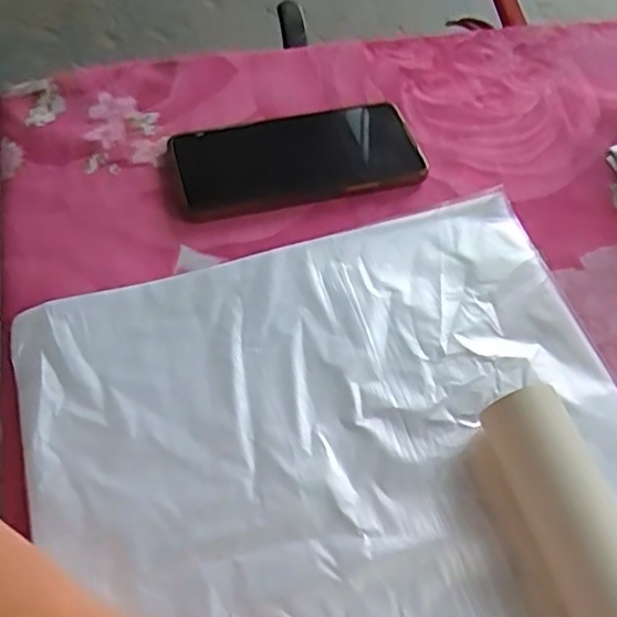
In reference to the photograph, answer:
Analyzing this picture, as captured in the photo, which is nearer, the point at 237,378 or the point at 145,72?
the point at 237,378

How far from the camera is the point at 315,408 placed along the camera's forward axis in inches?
13.74

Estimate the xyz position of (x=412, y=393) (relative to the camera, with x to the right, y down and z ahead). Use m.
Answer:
(0.056, 0.045, 0.356)

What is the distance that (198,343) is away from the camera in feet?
1.202

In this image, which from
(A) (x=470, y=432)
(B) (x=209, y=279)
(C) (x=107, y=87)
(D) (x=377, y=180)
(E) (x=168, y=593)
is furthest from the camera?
(C) (x=107, y=87)

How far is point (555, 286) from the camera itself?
39.9cm

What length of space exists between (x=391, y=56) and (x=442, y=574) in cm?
38.0

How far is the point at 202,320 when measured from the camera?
0.372 metres

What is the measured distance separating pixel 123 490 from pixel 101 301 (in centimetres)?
11.2

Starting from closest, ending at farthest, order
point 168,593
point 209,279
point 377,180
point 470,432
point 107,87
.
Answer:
point 168,593 → point 470,432 → point 209,279 → point 377,180 → point 107,87

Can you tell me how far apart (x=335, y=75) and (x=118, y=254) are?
21.9cm

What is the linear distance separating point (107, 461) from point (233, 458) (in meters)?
0.062

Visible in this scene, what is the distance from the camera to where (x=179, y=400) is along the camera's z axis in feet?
1.144

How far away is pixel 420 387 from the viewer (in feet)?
1.178

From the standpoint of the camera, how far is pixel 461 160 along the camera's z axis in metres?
0.463

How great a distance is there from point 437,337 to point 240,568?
163 mm

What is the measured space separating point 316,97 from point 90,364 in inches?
9.90

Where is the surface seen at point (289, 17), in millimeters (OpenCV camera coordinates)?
(-17, -251, 590)

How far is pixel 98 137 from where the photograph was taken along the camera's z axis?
45.7cm

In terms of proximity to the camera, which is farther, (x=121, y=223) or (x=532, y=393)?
(x=121, y=223)

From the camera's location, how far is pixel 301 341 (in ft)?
1.209

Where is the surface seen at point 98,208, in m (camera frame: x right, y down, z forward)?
(-0.130, -0.062, 0.420)
